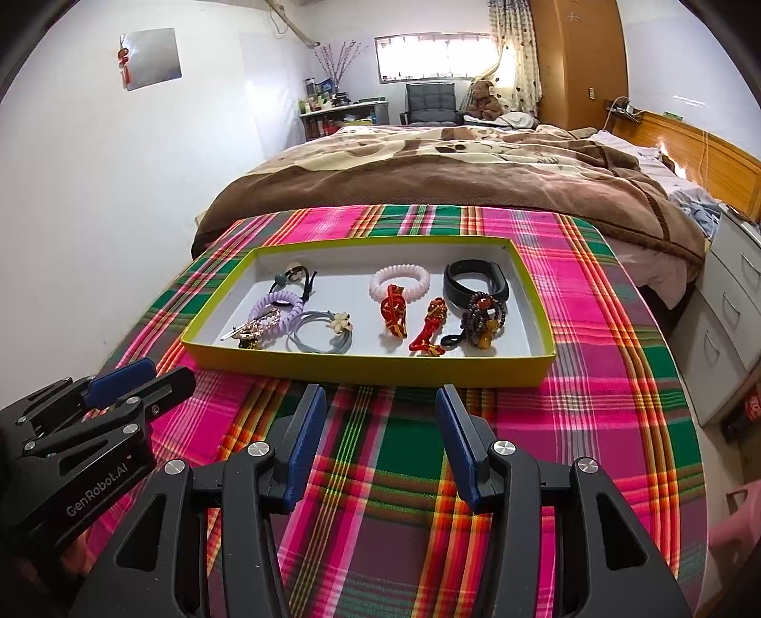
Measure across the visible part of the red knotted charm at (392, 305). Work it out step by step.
True span ≈ 4.0 cm
Edges: (392, 284), (394, 335)
Span in the image = √((394 - 392)² + (335 - 284)²) = 51 px
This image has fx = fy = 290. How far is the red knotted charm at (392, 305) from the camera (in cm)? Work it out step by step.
Distance = focal length × true span / span in the image = 290 × 4.0 / 51 = 22.7 cm
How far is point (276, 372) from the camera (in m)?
0.201
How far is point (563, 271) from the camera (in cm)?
26.2
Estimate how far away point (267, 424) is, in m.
0.180
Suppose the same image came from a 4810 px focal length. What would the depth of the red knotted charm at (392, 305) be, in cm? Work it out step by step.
Distance = focal length × true span / span in the image = 4810 × 4.0 / 51 = 377.3 cm
